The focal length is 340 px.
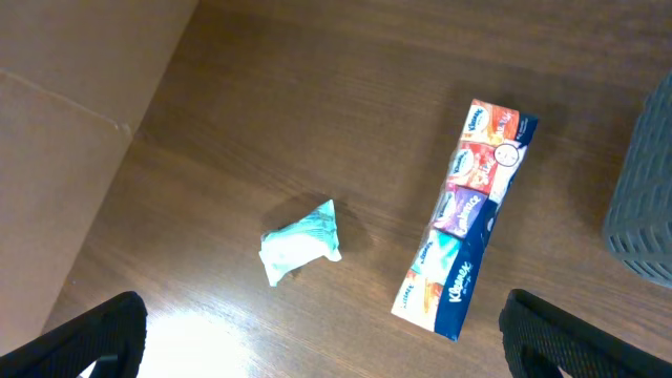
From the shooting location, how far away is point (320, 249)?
0.434 metres

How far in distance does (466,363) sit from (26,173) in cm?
64.0

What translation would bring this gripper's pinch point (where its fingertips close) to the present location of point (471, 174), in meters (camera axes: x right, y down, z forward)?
(0.151, -0.050, 0.284)

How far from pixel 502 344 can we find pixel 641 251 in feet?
0.978

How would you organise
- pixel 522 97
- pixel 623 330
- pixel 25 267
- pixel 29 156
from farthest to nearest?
pixel 25 267 > pixel 29 156 > pixel 522 97 > pixel 623 330

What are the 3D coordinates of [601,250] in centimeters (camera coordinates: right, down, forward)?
(29.9, 6.8, 38.1)

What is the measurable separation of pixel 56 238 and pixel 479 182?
641 millimetres

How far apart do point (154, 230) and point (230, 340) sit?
8.67 inches

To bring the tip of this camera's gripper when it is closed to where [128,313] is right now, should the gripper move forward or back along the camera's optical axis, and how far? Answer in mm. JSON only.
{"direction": "back", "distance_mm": 17}

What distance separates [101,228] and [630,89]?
80.5cm

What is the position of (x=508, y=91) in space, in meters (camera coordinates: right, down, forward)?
(0.227, -0.129, 0.446)

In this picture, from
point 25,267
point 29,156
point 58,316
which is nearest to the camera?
point 29,156

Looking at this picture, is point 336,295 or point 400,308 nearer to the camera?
point 400,308

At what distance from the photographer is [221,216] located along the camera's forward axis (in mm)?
523

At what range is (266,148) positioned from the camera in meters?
0.527

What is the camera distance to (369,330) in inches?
16.94

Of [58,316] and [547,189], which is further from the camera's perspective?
[58,316]

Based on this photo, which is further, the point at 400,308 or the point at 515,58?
the point at 515,58

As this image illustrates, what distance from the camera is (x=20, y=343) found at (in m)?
0.554

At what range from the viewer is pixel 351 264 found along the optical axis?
454 millimetres

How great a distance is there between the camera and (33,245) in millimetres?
519

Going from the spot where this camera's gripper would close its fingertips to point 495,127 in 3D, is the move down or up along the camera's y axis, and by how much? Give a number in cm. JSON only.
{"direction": "up", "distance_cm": 10.4}

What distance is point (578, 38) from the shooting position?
17.22 inches

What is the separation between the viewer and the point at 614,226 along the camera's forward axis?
1.109ft

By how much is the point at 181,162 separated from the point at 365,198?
12.59 inches

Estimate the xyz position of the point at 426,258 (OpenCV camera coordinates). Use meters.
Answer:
(0.099, 0.076, 0.374)

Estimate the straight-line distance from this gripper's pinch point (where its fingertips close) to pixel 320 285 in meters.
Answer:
0.377
